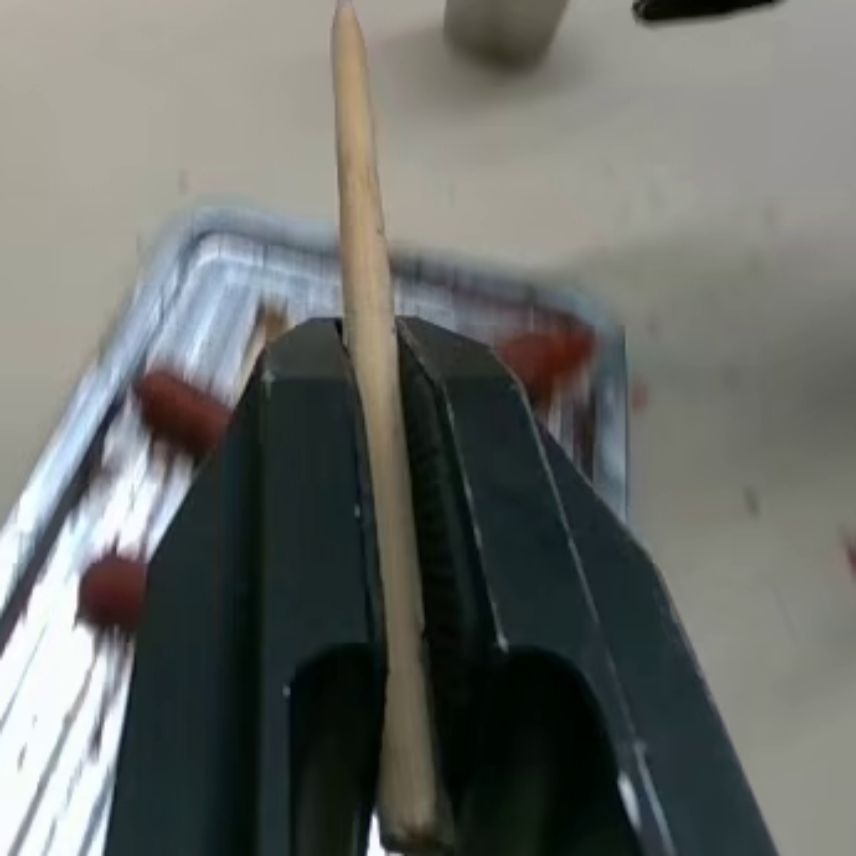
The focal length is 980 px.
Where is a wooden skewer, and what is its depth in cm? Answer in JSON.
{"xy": [413, 812], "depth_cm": 6.2}
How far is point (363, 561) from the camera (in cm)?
6.3
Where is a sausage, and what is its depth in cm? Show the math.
Position in the image: (182, 415)
Opposite edges: (163, 438), (191, 386)
Size in the image = sqrt((191 - 163)^2 + (438 - 386)^2) = 59 px
True size: about 1.5 cm
Depth = focal length * true size / size in the image = 980 * 1.5 / 59 = 24.9 cm
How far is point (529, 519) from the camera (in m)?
0.065
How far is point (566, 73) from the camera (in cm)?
38.2
